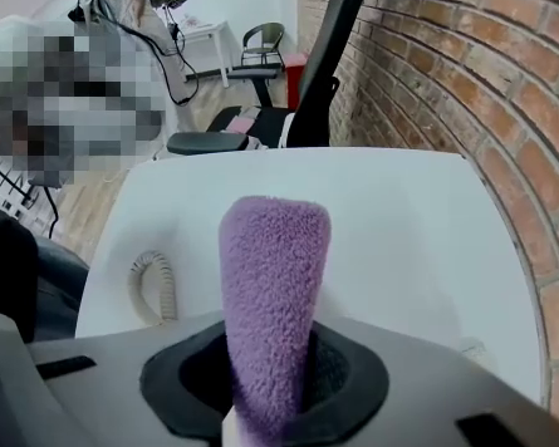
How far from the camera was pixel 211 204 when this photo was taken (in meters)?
0.224

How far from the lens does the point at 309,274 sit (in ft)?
0.212

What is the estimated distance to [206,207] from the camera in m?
0.221

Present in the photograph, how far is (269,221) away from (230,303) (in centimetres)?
3.3

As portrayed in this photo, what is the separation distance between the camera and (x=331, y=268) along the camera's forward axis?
0.605 ft

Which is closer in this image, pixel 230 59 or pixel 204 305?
pixel 204 305

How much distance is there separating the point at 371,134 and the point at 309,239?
28.63 inches

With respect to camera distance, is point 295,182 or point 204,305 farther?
point 295,182

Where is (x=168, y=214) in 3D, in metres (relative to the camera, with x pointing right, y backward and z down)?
(-0.140, -0.218, -0.011)

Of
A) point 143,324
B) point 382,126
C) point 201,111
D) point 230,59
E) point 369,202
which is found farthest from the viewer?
point 230,59

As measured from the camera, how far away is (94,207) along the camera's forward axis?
1.240 meters

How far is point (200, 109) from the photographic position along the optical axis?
1806mm

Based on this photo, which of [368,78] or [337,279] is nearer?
[337,279]

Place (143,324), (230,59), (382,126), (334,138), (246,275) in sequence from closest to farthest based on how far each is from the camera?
(246,275), (143,324), (382,126), (334,138), (230,59)

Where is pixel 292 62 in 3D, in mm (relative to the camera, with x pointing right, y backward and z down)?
(102, -1091, -1146)

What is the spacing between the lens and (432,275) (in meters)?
0.175

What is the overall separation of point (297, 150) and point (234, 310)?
0.249 m

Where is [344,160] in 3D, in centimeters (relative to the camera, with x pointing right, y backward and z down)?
(9.4, -25.5, -9.0)

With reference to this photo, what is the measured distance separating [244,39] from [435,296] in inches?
117.41

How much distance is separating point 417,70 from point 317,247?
559 millimetres

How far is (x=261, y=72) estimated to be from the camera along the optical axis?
2.476ft

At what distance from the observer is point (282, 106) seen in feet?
5.458

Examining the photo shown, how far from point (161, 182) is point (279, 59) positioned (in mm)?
2823
